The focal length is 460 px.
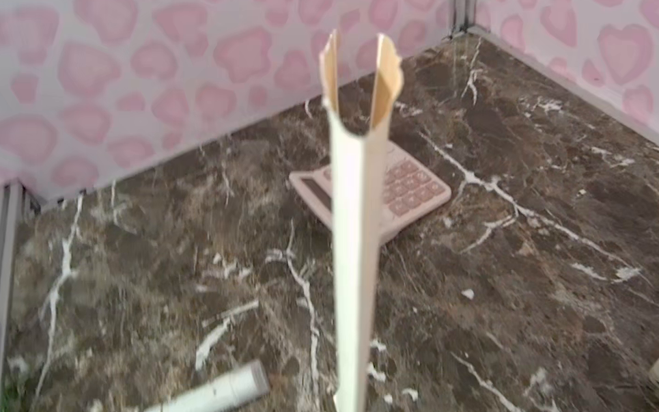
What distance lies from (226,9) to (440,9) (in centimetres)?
37.0

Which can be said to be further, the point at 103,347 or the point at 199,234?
the point at 199,234

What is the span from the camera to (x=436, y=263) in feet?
1.487

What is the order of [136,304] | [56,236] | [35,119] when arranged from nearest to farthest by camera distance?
[136,304], [56,236], [35,119]

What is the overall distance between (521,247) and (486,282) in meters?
0.053

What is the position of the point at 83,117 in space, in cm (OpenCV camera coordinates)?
(-34.0, -11.6, 64.1)

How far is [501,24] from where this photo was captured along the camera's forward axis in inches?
28.04

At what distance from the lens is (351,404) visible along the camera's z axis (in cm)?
9.0

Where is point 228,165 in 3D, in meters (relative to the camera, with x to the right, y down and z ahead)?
(-0.130, -0.051, 0.599)

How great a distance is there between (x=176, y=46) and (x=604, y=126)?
0.564 meters

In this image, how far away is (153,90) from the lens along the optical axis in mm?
658

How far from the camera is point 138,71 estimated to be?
633mm

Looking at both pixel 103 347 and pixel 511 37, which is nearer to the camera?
pixel 103 347

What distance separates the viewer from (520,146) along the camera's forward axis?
53.8 centimetres

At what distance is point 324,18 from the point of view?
0.696 metres

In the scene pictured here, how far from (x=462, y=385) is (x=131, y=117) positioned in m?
0.551

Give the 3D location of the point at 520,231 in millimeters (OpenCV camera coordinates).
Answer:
(193, 23, 460)

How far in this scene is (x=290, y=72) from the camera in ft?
2.385

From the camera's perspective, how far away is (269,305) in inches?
17.92

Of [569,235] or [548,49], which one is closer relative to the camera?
[569,235]

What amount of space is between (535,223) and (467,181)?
0.085 meters

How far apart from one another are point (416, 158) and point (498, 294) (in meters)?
0.191

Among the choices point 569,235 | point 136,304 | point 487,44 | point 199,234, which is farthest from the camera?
point 487,44
